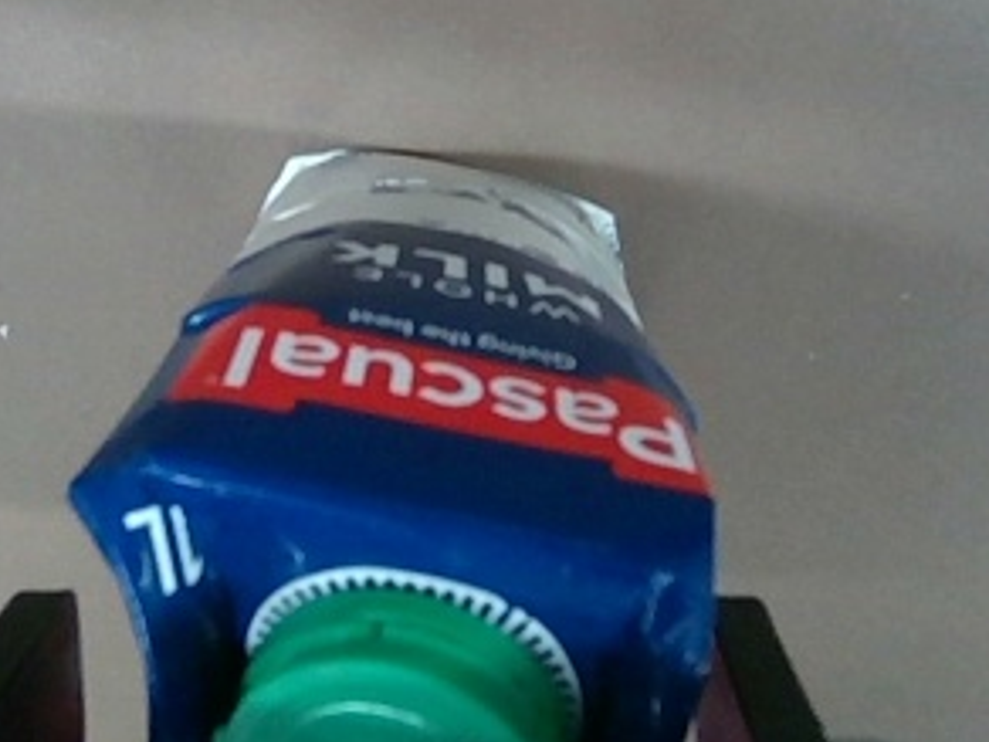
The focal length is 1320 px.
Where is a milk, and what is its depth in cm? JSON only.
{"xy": [421, 425], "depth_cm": 13.2}
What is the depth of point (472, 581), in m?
0.12
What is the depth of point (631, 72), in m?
0.29
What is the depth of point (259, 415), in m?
0.13
